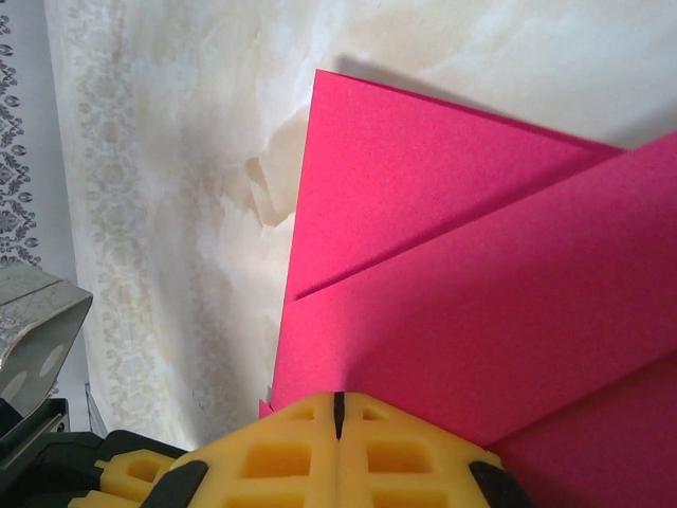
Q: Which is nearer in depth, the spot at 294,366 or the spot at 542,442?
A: the spot at 542,442
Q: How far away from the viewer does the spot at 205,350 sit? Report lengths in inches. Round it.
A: 7 in
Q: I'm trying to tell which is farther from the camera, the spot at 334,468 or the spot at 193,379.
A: the spot at 193,379
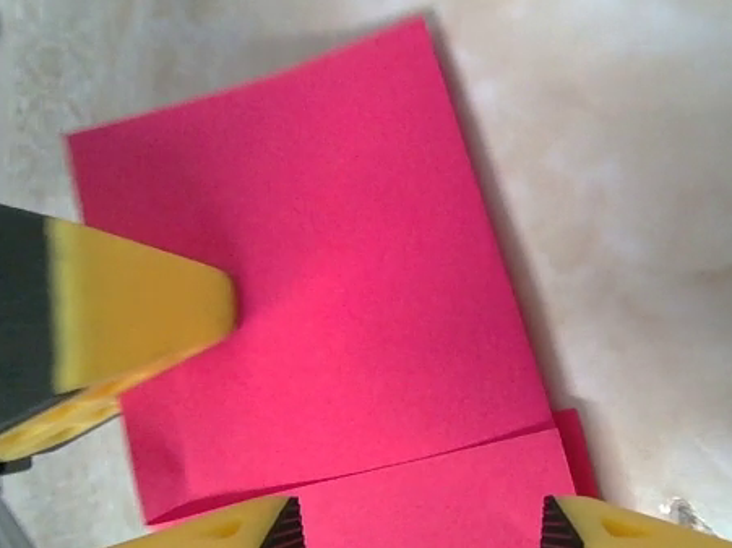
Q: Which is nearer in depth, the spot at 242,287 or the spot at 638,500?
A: the spot at 638,500
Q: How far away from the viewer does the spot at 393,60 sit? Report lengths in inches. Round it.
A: 6 in
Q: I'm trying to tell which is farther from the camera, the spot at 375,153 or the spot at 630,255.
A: the spot at 375,153
